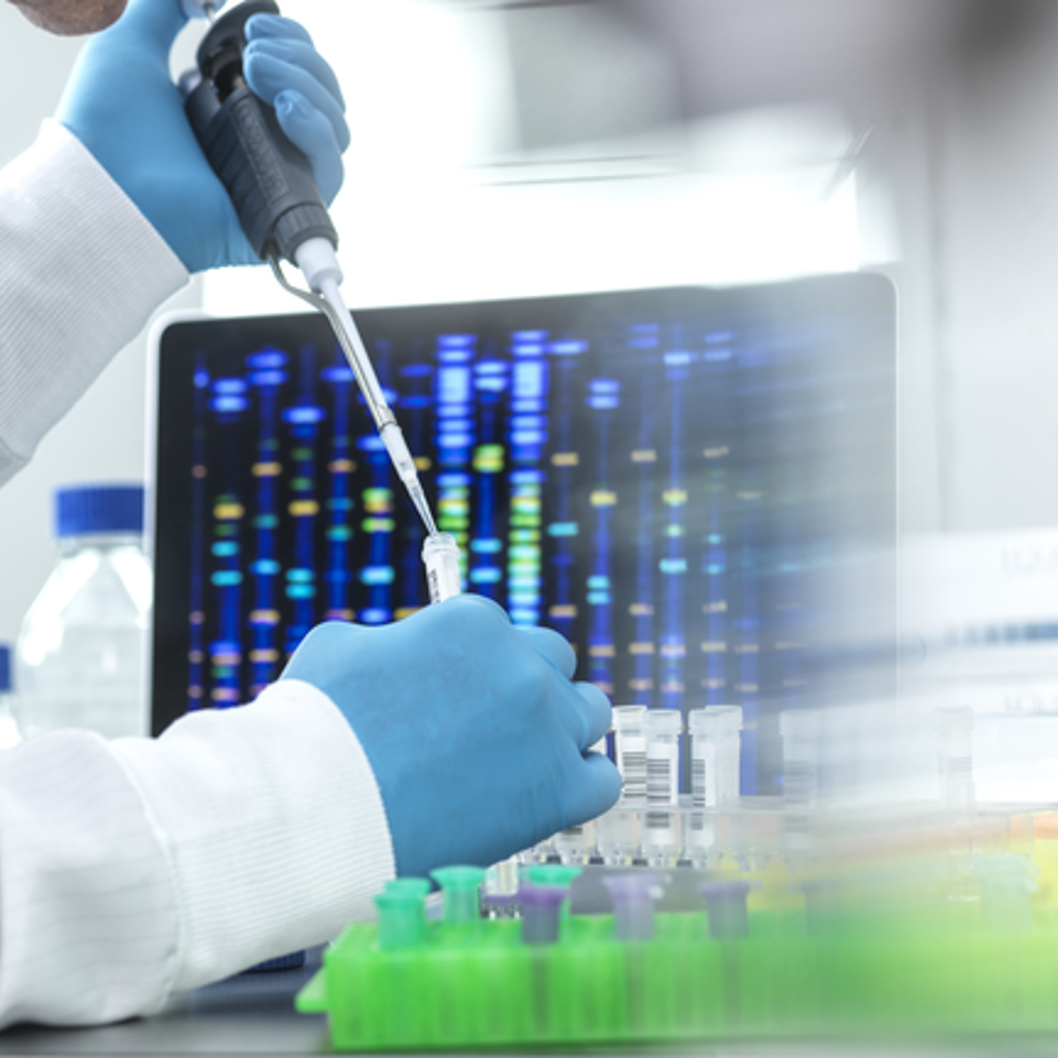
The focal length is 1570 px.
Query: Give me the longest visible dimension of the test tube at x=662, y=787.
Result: 50 millimeters
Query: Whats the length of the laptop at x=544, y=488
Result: 297 millimeters
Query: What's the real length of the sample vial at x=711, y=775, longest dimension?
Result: 51 millimeters
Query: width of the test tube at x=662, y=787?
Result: 10 millimeters
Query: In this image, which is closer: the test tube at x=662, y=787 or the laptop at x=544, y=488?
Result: the test tube
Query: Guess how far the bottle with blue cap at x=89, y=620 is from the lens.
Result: 849 millimeters
